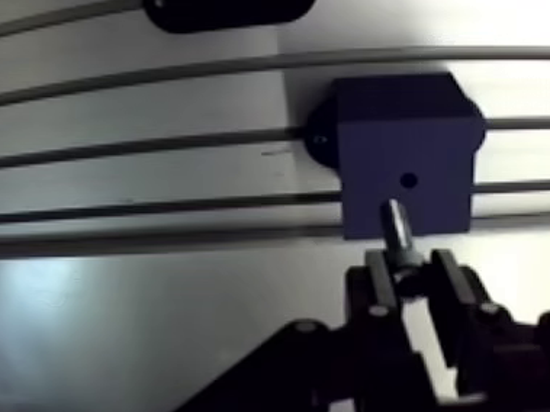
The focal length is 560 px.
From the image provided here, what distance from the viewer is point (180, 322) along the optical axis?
1.482ft

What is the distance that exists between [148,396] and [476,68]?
0.413 metres

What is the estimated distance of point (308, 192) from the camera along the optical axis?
38.7 cm

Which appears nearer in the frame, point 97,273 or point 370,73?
point 370,73

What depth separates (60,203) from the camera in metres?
0.407

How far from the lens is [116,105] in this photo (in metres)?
0.361

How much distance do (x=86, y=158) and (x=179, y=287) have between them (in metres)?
0.124

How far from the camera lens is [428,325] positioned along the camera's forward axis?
0.439m

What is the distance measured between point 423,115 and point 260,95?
113 millimetres

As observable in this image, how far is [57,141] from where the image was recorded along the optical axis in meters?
0.379

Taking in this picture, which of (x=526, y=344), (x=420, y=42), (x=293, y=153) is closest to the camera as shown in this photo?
(x=526, y=344)

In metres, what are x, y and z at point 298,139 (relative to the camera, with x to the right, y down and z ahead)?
(0.015, -0.043, 0.366)

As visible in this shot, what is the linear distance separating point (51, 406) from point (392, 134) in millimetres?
471

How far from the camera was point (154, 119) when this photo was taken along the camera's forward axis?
0.365 meters

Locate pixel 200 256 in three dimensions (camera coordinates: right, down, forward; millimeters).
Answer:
(-55, 37, 410)

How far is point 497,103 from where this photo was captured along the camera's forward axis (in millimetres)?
340

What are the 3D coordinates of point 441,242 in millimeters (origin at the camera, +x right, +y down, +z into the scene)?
(120, 27, 390)

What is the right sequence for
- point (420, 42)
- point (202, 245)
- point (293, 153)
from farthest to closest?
point (202, 245), point (293, 153), point (420, 42)

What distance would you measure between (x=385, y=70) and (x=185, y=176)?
155mm

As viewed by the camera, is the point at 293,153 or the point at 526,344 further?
the point at 293,153

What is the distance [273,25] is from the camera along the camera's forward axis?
12.80 inches

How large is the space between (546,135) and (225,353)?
1.026ft

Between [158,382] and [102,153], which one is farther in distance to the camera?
[158,382]
